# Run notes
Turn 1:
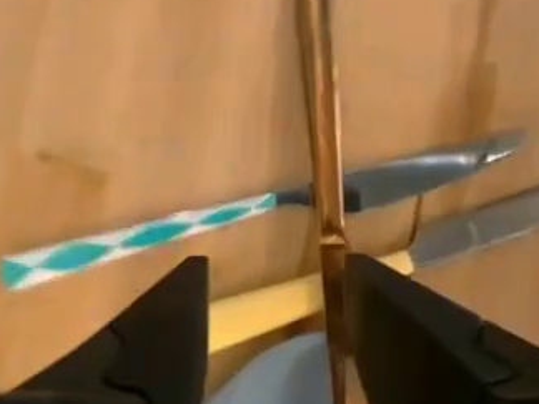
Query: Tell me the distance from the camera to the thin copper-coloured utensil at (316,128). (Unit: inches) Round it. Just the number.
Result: 9
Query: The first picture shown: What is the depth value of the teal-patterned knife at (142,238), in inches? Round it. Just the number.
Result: 9
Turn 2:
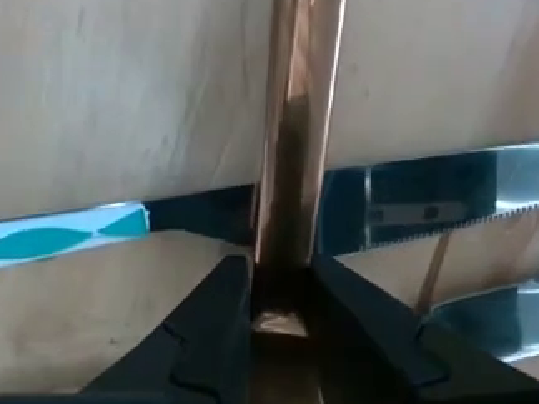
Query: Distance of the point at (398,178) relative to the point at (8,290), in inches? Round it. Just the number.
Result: 3
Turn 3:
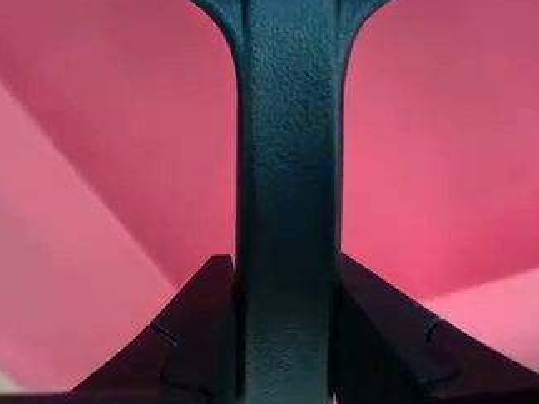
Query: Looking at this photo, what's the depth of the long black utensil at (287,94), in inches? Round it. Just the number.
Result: 3
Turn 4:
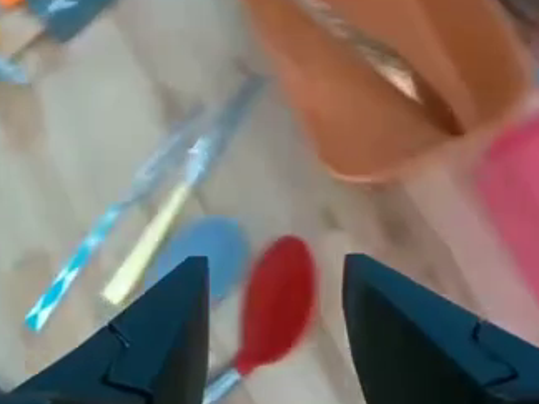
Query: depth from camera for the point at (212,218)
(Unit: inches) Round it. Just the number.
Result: 16
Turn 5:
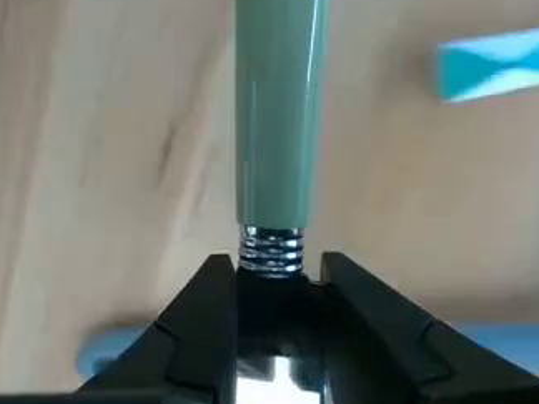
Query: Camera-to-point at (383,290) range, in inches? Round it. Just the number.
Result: 4
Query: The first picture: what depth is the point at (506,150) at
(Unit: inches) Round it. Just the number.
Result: 9
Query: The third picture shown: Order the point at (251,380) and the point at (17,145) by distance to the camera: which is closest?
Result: point at (251,380)
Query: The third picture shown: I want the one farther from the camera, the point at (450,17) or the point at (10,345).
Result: point at (10,345)
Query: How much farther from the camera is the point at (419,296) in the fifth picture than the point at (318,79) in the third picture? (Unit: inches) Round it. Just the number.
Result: 3
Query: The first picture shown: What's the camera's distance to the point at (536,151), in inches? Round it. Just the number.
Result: 9
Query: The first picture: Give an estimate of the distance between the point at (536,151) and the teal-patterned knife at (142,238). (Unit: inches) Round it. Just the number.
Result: 7
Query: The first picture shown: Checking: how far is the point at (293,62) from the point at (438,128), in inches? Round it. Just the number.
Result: 3
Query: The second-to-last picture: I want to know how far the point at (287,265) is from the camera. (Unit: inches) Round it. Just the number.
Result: 15
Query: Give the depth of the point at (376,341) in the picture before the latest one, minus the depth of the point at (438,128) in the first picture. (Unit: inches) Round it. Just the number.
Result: -6
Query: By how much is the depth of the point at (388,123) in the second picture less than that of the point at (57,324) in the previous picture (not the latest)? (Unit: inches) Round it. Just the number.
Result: 12
